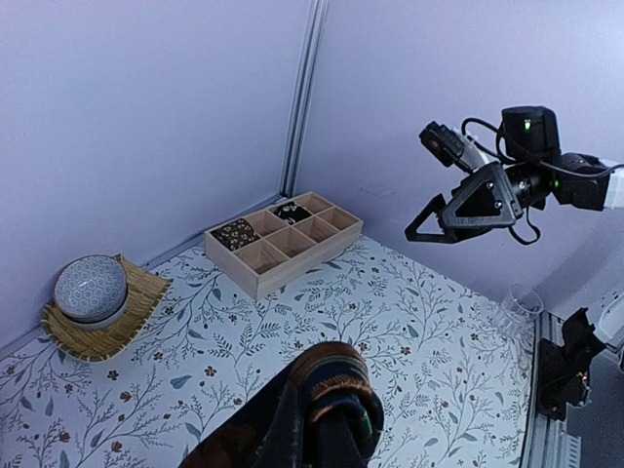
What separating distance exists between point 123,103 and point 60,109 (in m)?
0.100

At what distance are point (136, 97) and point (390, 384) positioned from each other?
58.1 cm

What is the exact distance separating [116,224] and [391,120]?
598 mm

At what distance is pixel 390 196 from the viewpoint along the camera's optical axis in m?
0.783

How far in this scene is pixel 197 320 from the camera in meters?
0.496

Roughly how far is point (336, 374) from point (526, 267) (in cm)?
73.6

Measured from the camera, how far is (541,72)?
0.480 m

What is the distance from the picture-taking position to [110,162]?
1.452 ft

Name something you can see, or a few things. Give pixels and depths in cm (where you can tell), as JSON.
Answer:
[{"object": "wooden compartment box", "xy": [283, 239], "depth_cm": 65.4}, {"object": "tie", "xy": [331, 372]}, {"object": "bamboo mat", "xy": [146, 292], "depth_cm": 48.9}]

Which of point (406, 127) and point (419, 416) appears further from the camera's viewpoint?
point (406, 127)

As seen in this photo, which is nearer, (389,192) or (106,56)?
(106,56)

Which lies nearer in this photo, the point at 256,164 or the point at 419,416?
the point at 419,416

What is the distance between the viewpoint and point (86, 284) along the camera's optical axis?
424mm

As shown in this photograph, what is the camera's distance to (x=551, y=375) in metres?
0.464

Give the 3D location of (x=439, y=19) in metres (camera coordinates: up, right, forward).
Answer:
(0.424, 0.264, 0.548)

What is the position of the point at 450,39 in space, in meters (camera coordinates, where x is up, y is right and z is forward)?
(0.381, 0.285, 0.553)

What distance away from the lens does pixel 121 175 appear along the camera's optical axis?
0.470 metres

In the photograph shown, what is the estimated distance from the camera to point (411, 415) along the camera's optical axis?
414 mm
